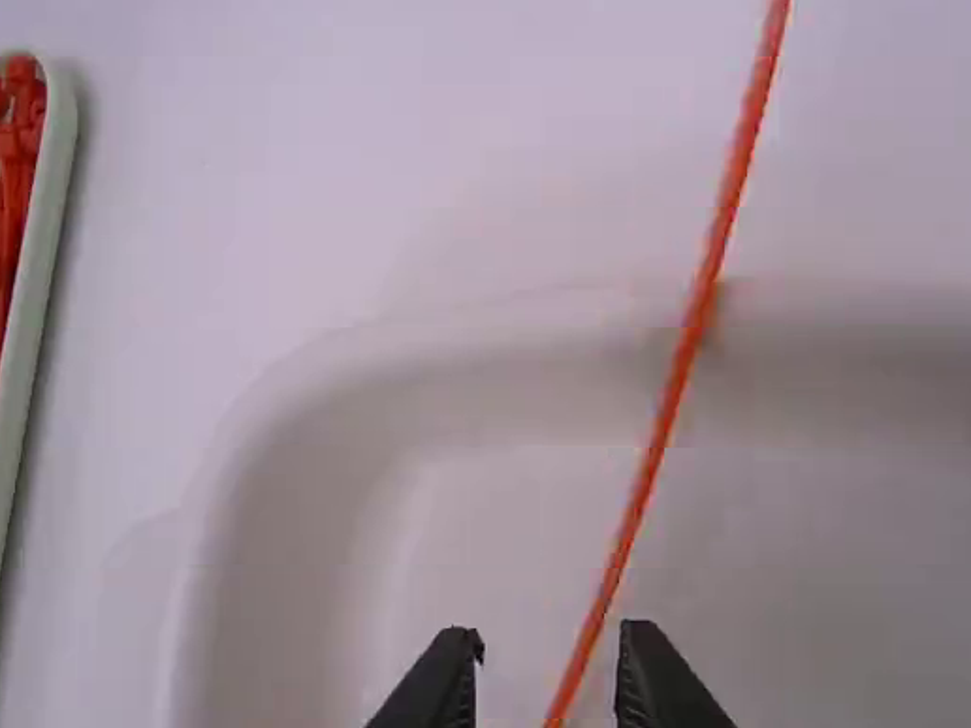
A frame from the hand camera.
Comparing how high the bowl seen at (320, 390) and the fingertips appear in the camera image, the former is higher.
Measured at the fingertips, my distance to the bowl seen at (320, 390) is 83 mm.
